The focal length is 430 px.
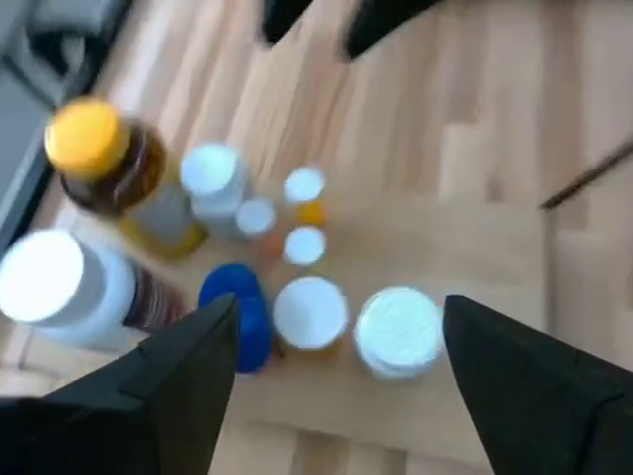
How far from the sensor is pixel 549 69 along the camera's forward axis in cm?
43.1

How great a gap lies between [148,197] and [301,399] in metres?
0.18

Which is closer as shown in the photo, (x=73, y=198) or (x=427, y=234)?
(x=73, y=198)

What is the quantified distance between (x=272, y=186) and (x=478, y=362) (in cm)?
30.7

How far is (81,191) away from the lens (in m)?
0.25

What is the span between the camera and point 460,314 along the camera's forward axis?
0.314 feet

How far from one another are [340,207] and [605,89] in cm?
29.5

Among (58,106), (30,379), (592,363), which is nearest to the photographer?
(592,363)

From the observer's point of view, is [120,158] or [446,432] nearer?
[120,158]

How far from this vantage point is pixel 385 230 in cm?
34.6

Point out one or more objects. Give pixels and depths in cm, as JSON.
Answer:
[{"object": "tiny white-capped orange bottles", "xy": [305, 185], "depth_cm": 32.6}]

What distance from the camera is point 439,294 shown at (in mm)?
325

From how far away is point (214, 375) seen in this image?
0.08 meters

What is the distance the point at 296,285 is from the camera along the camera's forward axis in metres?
0.26

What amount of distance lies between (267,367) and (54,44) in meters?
0.45

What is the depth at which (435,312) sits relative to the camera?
22.7cm

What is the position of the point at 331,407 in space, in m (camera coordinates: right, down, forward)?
(0.011, 0.123, 0.308)

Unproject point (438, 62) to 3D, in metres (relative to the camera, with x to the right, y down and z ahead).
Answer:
(0.128, -0.183, 0.448)
